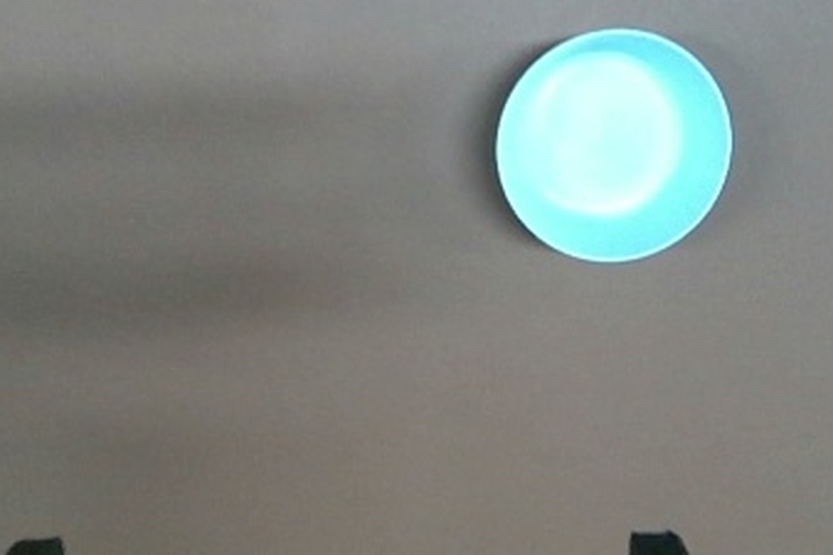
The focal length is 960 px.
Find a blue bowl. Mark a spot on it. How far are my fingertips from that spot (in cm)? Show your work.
Where the fingertips would meet: at (349, 551), depth ≈ 16.4 cm
Blue bowl: at (612, 144), depth ≈ 50.8 cm
Forward = object depth − fingertip depth = 50.8 − 16.4 = 34.4 cm
Right of the fingertips ≈ 11.7 cm
Down from the fingertips ≈ -9.1 cm
Distance = √(forward² + right² + down²) = √(34.4² + 11.7² + (-9.1)²) = 37.5 cm
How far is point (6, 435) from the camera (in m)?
0.566
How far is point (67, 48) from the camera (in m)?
0.514
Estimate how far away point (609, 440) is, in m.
0.559
